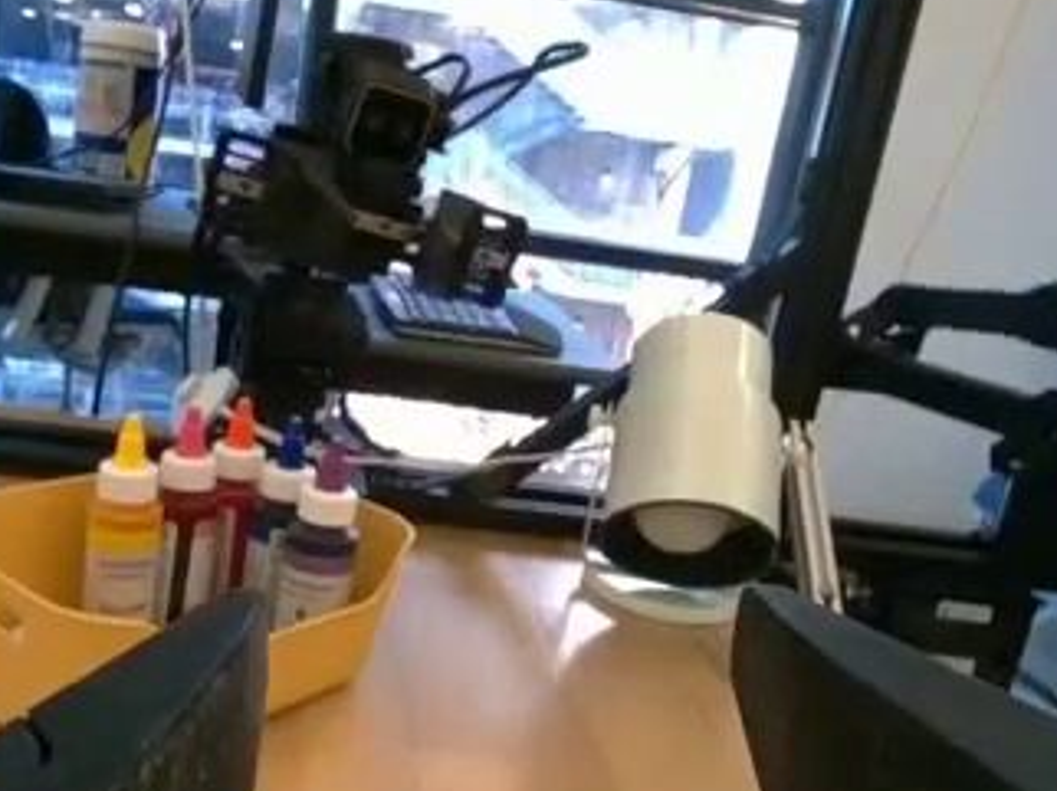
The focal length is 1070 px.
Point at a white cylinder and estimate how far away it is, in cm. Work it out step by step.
Position in the image: (690, 520)
Edge pixels: (682, 581), (717, 317)
Size in pixels = √((717 - 682)² + (581 - 317)²) = 266 px
True size ≈ 16.6 cm
Distance = focal length × true size / size in pixels = 1070 × 16.6 / 266 = 66.8 cm
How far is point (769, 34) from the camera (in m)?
3.253
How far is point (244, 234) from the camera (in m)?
0.586
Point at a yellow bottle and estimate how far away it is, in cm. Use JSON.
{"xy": [123, 536], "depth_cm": 48.3}
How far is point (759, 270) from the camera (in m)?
0.735
